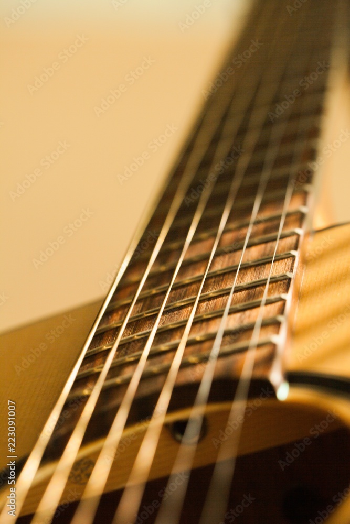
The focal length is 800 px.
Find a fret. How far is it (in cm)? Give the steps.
Position in the image: (167, 365)
Edges: (71, 393), (277, 338)
Apparent span = √((277 - 71)² + (393 - 338)²) = 213 px
Real span ≈ 5.4 cm
Distance from the camera = focal length × real span / apparent span = 800 × 5.4 / 213 = 20.3 cm
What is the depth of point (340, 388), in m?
0.182
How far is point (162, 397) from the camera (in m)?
0.194
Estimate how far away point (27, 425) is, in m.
0.210
